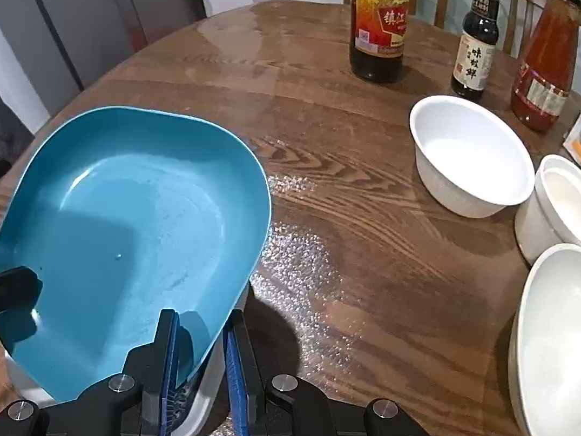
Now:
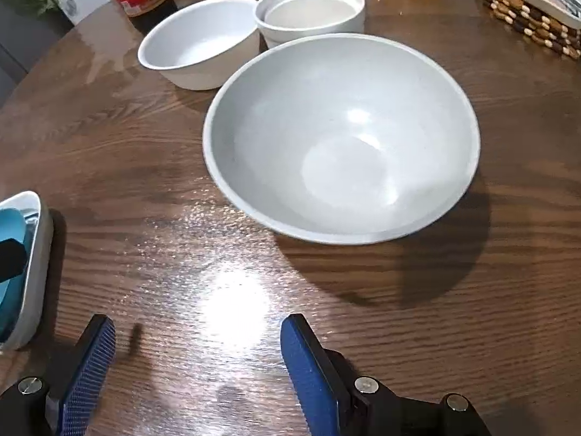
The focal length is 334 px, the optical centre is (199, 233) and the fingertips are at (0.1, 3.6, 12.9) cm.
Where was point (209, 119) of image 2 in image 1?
[523, 313]
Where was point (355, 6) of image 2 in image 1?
out of view
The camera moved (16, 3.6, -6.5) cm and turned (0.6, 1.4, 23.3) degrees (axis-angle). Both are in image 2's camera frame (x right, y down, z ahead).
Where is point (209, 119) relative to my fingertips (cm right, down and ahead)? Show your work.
Same point in image 1: (523, 313)
Lens distortion: too large to triangulate
Depth ≈ 17.4 cm
Right of the camera ≈ 0.6 cm
Down from the camera ≈ -6.2 cm
Offset = (right, down, depth) - fingertips = (0.6, -6.2, 17.4) - (0.1, 3.6, 12.9) = (0.5, -9.8, 4.5) cm
Is that point where the fingertips would close? no
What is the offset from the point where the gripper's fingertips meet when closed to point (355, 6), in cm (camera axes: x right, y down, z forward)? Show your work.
Same point in image 1: out of view, so can't triangulate
Depth ≈ 18.3 cm
Right of the camera ≈ 11.5 cm
Down from the camera ≈ -16.6 cm
Offset = (right, down, depth) - fingertips = (11.5, -16.6, 18.3) - (0.1, 3.6, 12.9) = (11.4, -20.2, 5.4) cm
Is that point where the fingertips would close? no
